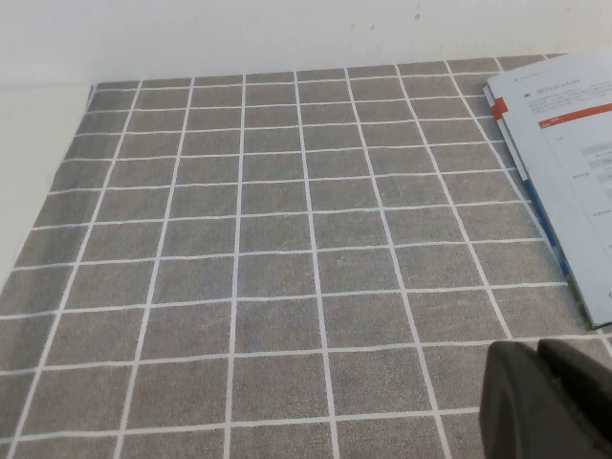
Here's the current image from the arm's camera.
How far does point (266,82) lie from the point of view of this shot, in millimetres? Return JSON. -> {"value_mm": 573}
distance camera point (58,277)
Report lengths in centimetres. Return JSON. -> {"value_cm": 35.6}
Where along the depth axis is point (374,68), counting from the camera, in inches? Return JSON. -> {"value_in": 23.4}
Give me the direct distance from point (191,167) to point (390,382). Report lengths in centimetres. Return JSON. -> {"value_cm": 24.4}
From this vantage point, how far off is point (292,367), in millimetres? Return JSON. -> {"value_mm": 299}
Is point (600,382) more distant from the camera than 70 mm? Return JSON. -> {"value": true}
